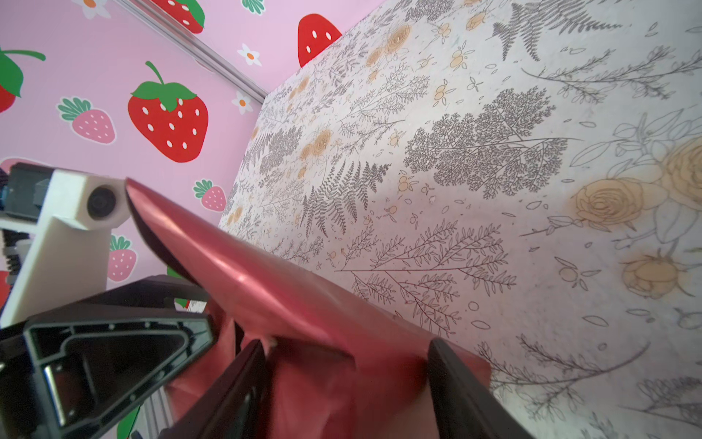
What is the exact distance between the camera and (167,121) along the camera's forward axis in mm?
615

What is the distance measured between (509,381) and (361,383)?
12.0 cm

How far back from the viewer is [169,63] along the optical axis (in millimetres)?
620

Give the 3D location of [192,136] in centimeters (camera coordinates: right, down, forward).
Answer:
(-41.1, -19.2, 65.3)

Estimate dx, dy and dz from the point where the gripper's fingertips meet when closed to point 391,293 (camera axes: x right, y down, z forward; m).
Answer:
(0.040, 0.015, 0.121)

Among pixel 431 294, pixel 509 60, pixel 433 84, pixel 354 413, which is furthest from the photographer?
pixel 433 84

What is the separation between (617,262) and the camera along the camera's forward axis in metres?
0.129

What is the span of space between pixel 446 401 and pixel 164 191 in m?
0.726

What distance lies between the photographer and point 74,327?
0.121m

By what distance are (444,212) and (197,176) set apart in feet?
2.191

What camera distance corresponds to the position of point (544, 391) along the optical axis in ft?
0.431

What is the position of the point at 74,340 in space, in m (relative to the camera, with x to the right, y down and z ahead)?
(-0.135, 0.059, 0.121)

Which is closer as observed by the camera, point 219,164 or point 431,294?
point 431,294

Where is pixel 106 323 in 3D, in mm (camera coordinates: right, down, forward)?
(-123, 53, 125)

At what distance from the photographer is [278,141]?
1.745 ft

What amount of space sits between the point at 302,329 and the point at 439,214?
0.540 ft

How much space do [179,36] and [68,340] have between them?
748 millimetres

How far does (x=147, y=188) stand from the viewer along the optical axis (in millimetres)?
79

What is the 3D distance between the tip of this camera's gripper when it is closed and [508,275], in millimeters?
125

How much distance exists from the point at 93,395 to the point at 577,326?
0.834 ft

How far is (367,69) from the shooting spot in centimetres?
37.2

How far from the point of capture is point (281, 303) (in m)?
0.079

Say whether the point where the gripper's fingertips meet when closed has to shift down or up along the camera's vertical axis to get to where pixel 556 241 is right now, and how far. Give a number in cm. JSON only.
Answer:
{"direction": "up", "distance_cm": 3.5}

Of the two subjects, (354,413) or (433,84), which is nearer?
(354,413)

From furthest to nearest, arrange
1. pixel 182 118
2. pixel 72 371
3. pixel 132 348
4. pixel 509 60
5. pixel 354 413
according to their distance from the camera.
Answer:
1. pixel 182 118
2. pixel 509 60
3. pixel 132 348
4. pixel 72 371
5. pixel 354 413

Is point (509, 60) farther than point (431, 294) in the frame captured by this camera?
Yes

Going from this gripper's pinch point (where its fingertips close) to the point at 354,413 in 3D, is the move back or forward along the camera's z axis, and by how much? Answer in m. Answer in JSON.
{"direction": "back", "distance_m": 0.021}
